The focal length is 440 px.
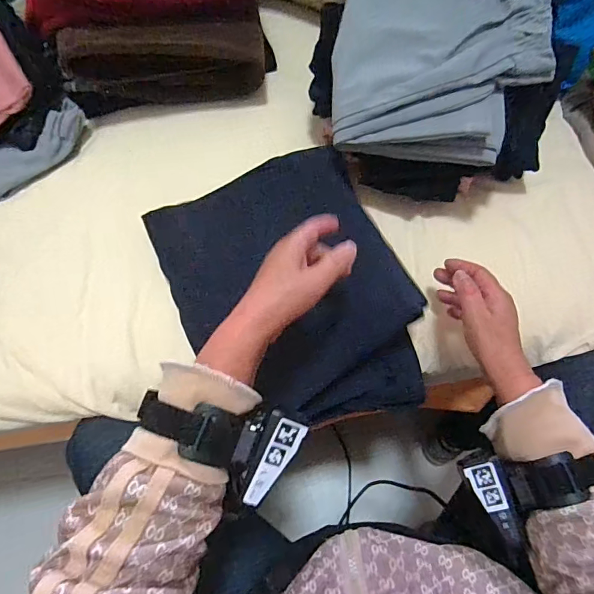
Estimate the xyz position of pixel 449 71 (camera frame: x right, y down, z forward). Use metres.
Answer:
(0.153, -0.224, 0.428)

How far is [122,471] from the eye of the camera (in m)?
0.264

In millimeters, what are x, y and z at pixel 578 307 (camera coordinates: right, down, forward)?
(332, 13, 499)

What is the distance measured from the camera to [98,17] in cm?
49.5

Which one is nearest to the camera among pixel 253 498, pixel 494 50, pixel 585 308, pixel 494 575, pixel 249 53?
pixel 253 498

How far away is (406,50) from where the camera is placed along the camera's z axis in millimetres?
450

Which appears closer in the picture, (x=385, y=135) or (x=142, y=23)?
(x=385, y=135)

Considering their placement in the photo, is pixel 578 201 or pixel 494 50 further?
pixel 578 201

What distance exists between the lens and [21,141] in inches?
22.29

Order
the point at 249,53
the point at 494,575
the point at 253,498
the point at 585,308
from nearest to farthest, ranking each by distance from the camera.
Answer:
the point at 253,498, the point at 494,575, the point at 585,308, the point at 249,53

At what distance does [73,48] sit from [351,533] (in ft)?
1.877

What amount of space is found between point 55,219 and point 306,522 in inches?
26.96

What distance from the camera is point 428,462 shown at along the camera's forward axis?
2.762 feet

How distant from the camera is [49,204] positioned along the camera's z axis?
0.558 meters

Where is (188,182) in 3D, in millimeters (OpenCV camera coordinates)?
(-138, -147, 576)

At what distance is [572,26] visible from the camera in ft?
1.652

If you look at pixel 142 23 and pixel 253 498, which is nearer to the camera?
pixel 253 498

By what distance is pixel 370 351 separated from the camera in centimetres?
48.2

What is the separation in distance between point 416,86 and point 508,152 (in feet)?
0.588

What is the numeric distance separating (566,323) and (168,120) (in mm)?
569

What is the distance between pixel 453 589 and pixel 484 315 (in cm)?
20.8

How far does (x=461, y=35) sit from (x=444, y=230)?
8.20 inches

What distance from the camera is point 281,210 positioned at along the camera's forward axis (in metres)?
0.523
